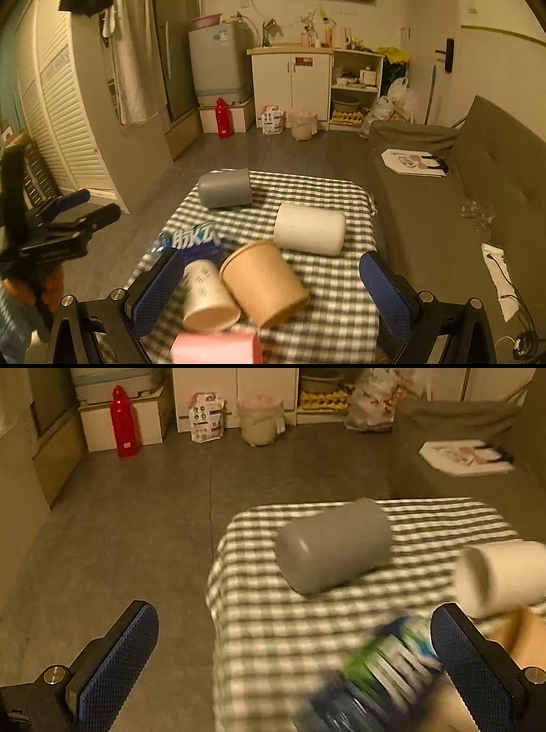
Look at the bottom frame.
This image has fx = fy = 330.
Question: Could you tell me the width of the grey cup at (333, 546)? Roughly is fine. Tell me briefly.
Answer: 7 cm

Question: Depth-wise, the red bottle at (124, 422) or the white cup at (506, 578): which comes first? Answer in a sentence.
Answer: The closer one is the white cup.

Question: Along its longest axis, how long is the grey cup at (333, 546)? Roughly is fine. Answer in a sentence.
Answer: It comes to about 11 cm.

